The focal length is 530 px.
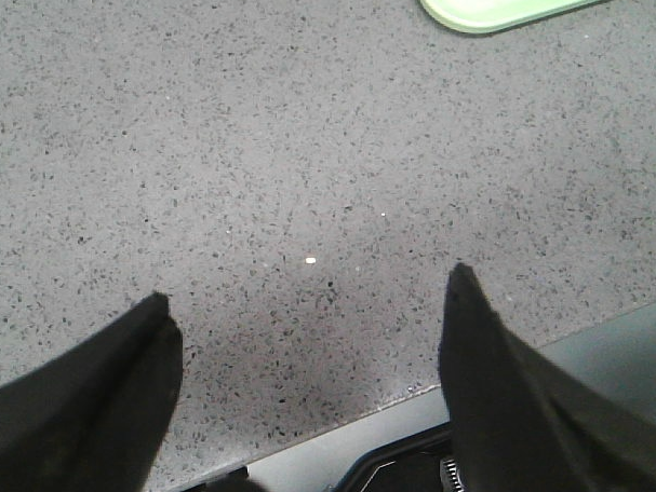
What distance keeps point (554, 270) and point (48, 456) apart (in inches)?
9.80

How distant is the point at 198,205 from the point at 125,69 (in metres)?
0.09

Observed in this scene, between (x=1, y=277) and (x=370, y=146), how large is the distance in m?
0.20

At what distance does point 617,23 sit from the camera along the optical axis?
1.013 ft

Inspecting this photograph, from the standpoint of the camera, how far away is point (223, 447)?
0.797 feet

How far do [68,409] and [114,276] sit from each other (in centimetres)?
20.2

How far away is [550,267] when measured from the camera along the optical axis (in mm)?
269

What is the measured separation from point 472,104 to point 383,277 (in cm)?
11.2

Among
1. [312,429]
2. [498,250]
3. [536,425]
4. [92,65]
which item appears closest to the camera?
[536,425]

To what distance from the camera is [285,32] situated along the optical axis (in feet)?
0.99

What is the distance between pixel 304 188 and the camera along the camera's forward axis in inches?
10.92

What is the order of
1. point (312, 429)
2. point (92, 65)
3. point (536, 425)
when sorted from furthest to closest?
point (92, 65) > point (312, 429) > point (536, 425)

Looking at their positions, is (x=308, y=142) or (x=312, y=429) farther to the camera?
(x=308, y=142)

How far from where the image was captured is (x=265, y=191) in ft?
0.91

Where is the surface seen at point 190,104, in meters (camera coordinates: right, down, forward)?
(-0.076, -0.078, 0.289)

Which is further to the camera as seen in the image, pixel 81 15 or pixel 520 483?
pixel 81 15

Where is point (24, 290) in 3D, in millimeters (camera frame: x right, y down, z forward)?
(-147, 22, 259)

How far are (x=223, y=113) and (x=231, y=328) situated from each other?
0.12 meters

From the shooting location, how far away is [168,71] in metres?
0.29

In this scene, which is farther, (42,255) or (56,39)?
(56,39)

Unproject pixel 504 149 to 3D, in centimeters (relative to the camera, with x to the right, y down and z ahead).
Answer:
(9.5, -5.2, 28.5)

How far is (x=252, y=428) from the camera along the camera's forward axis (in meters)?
0.24

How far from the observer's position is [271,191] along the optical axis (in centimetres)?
27.6
